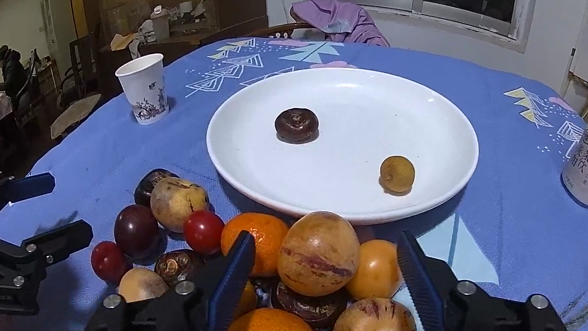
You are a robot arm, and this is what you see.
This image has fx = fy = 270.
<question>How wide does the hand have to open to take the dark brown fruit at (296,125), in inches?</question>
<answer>1.7 in</answer>
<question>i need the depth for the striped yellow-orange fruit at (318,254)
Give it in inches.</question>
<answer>4.4 in</answer>
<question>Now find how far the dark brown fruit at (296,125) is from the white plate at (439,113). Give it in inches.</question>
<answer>6.3 in</answer>
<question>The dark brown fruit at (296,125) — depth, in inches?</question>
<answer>9.8 in</answer>
